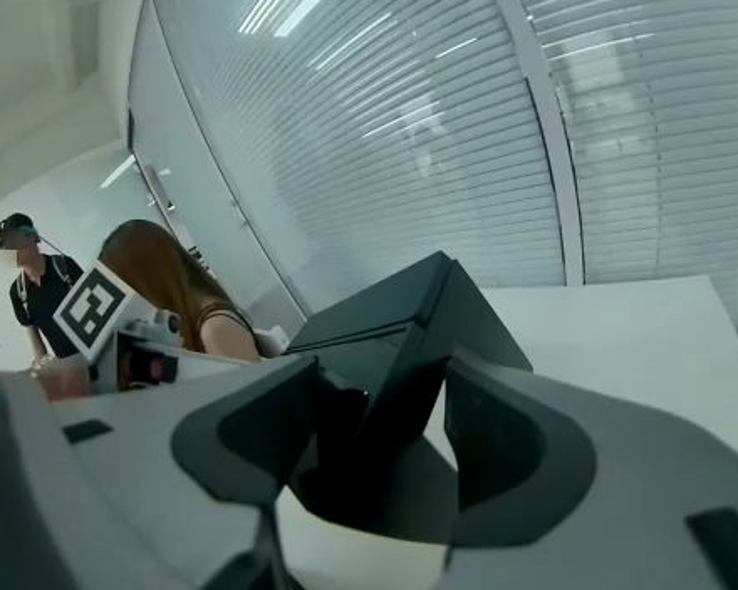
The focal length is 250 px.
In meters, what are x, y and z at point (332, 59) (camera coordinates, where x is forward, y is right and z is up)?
(0.390, -0.087, 0.488)

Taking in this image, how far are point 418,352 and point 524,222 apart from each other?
47.0cm

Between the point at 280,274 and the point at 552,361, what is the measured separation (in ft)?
3.304

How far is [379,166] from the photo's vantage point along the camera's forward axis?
51.8 centimetres

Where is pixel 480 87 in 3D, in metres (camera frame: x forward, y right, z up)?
(0.307, 0.185, 0.338)

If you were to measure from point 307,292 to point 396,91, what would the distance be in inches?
32.04

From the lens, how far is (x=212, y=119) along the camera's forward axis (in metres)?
0.729

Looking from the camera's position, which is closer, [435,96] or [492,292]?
[435,96]

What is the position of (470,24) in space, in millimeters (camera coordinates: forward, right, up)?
(238, 157, 419)

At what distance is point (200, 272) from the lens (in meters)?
0.537

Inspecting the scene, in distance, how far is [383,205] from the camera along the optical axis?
58.4 centimetres

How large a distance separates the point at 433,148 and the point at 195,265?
585 millimetres

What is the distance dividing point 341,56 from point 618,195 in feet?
1.967

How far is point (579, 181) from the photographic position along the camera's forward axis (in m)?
0.317

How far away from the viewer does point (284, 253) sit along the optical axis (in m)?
0.965

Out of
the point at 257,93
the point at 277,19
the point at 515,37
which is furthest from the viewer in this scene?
the point at 257,93

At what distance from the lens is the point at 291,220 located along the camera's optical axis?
81.4cm

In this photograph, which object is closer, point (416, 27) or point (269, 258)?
point (416, 27)

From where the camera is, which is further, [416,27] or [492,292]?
[492,292]

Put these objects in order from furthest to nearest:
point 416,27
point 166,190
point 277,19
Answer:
point 166,190 → point 277,19 → point 416,27

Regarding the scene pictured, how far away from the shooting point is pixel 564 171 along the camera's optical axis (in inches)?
11.98

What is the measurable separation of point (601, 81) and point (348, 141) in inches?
20.12

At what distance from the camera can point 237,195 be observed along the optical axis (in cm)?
91.7
